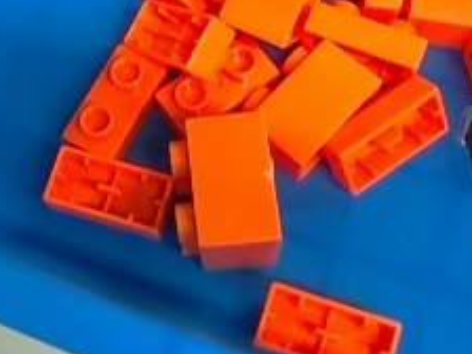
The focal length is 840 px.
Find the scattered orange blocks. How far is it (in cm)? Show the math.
Position in the image: (293, 81)
Endpoints: (283, 81), (338, 127)
Apparent size = sqrt((338 - 283)^2 + (127 - 81)^2) = 72 px
Physical size ≈ 1.7 cm
Depth = focal length * physical size / apparent size = 840 * 1.7 / 72 = 19.8 cm
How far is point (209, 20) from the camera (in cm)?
20.4
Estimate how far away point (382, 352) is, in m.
0.180
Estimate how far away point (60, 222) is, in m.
0.212
